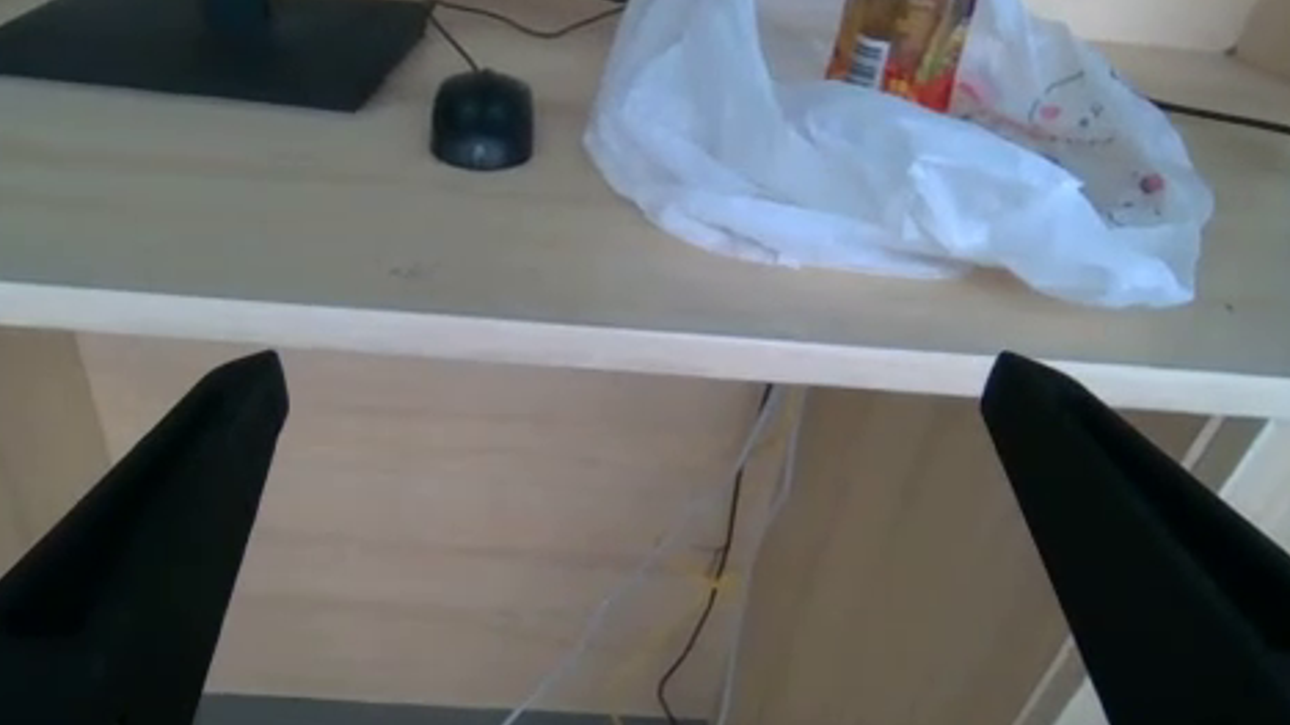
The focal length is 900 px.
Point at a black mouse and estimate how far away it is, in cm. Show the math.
Position in the image: (480, 136)
Edges: (434, 119), (533, 119)
Size in pixels = 533 − 434 = 99 px
Physical size ≈ 4.8 cm
Depth = focal length × physical size / size in pixels = 900 × 4.8 / 99 = 43.6 cm
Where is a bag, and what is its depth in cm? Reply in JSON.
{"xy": [786, 166], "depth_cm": 36.0}
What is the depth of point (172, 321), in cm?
32.3
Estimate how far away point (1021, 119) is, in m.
0.504
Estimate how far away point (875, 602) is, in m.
0.687
